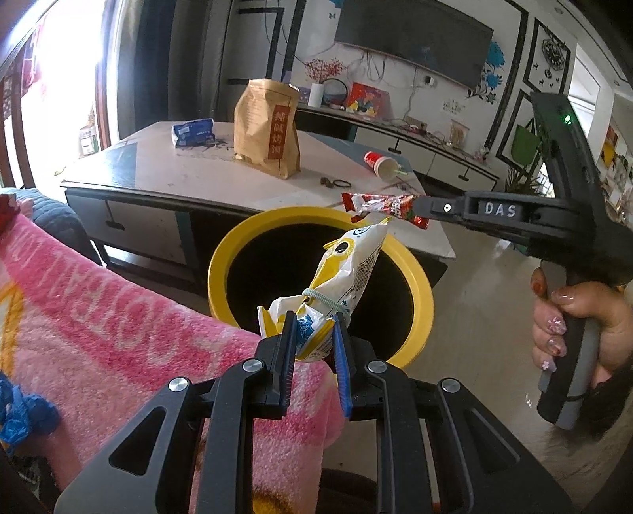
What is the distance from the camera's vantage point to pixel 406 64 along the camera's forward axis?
1.41 m

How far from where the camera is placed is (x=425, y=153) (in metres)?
1.59

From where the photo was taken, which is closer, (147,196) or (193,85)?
(147,196)

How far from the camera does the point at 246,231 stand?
315 millimetres

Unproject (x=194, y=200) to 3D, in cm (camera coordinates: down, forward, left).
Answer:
(-13.5, 49.2, 27.3)

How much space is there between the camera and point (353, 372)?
0.255 ft

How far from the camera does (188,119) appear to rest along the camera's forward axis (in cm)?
160.5

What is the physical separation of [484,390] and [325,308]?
41.81 inches

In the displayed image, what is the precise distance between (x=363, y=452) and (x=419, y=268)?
0.58 metres

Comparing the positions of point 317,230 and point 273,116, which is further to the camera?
point 273,116

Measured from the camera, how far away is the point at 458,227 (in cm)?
163.7

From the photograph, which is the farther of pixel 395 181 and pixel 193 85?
pixel 193 85

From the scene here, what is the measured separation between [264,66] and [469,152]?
203.4cm

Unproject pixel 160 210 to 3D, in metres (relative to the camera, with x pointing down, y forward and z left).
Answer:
(-0.128, 0.521, 0.394)

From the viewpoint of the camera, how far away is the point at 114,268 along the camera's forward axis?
0.77m

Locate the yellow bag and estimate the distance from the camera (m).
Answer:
(348, 269), 0.139 m

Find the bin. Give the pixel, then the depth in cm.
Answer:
[420, 277], 30.4 cm

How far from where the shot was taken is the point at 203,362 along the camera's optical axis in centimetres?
13.3

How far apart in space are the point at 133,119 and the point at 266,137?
138.7cm
